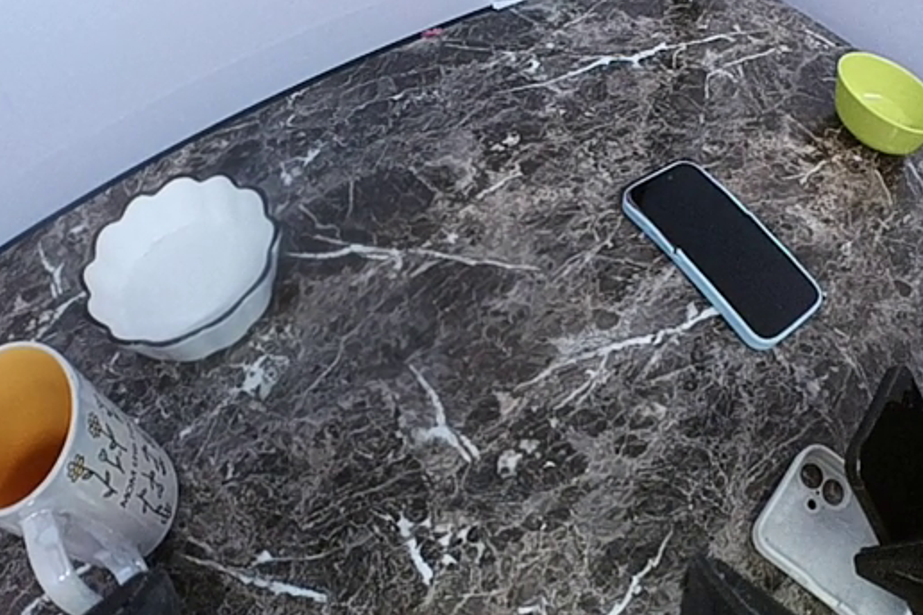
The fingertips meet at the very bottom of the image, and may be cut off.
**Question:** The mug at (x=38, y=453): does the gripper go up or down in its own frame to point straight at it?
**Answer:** down

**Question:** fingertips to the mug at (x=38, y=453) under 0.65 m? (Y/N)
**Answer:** Y

